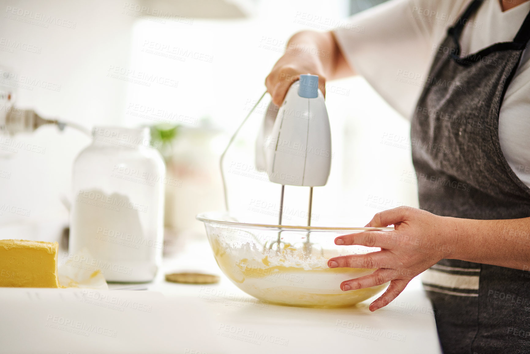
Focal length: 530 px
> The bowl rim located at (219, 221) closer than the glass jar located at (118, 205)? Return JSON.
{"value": true}
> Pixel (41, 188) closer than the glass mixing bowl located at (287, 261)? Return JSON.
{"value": false}
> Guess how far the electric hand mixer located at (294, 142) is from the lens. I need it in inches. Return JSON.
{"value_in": 28.2}
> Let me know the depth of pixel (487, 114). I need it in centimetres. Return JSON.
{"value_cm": 76.9}
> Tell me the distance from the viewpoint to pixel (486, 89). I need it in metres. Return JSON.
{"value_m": 0.782}
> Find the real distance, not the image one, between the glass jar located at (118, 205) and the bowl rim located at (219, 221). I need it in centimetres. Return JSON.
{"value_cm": 22.0}
